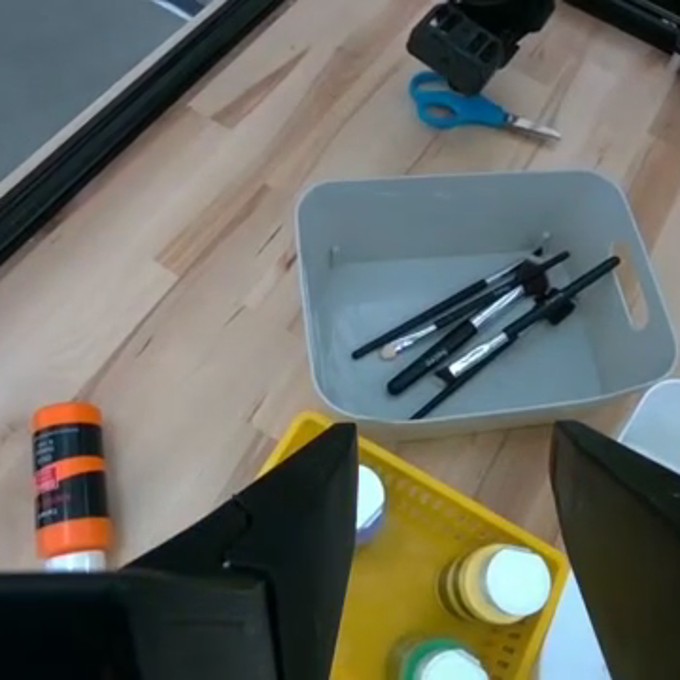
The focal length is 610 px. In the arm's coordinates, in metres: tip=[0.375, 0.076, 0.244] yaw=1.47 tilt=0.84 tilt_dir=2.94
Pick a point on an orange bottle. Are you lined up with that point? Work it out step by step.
Orange bottle: pixel (67, 480)
Where the gripper would land if lowered vertically: (377, 598)
Offset right in the picture ≈ -0.160 m
Offset up in the picture ≈ 0.050 m
Picture right, in the arm's axes = (cos(yaw), sin(yaw)) = (cos(1.47), sin(1.47)) = (0.101, 0.995)
Picture up, in the arm's axes = (-sin(yaw), cos(yaw)) = (-0.995, 0.101)
Move = offset right × picture right + offset up × picture up = -0.160 × (0.101, 0.995) + 0.050 × (-0.995, 0.101) = (-0.066, -0.154) m
Goal = tip + move = (0.375, 0.076) + (-0.066, -0.154) = (0.309, -0.078) m
Distance to move = √((-0.066)² + (-0.154)²) = 0.168 m
Lined up (within 0.02 m)? 0.168 ≥ 0.02, so no
